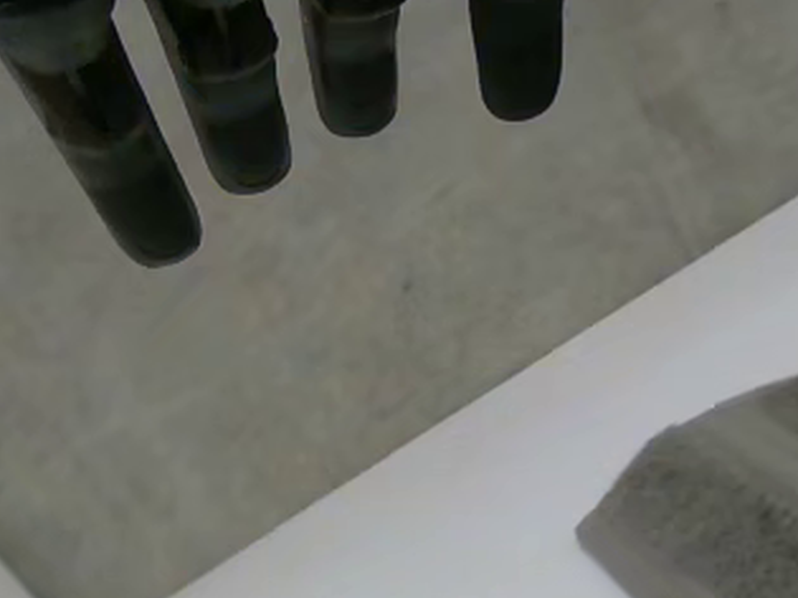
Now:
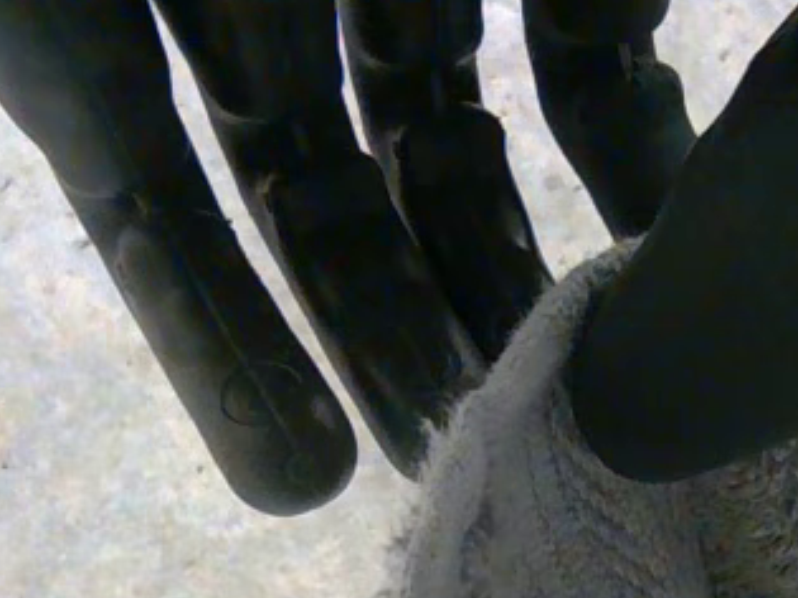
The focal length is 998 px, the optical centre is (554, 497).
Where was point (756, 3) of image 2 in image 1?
out of view
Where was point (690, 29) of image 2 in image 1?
out of view
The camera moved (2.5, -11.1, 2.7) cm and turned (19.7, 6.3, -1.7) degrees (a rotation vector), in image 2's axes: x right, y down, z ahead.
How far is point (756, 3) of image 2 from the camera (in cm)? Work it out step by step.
Same point in image 1: out of view, so can't triangulate
Estimated depth ≈ 85.3 cm
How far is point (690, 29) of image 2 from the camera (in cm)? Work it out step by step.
Same point in image 1: out of view, so can't triangulate
Estimated depth ≈ 83.1 cm
